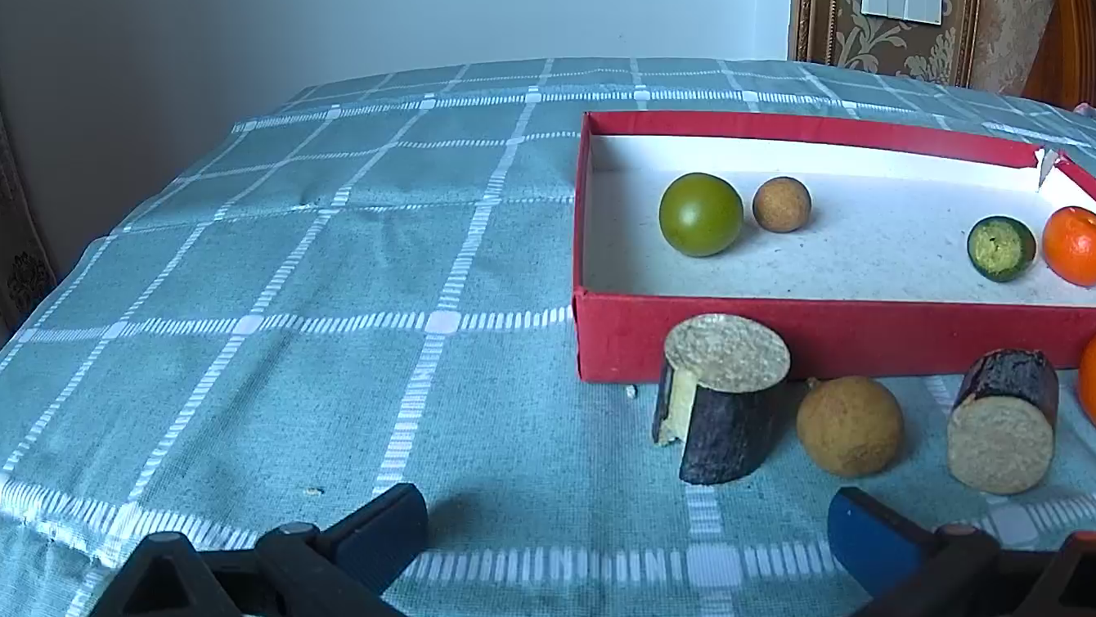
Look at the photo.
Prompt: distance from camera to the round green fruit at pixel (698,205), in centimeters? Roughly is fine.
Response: Around 24 centimeters.

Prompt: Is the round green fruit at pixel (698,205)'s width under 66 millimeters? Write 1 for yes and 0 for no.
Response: 1

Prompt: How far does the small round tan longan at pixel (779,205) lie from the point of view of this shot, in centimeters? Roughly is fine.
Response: It's roughly 26 centimeters from the lens.

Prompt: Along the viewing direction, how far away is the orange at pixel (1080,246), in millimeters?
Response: Estimated at 238 millimeters.

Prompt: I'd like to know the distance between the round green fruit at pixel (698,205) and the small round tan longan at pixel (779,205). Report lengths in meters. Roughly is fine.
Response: It's about 0.05 meters.

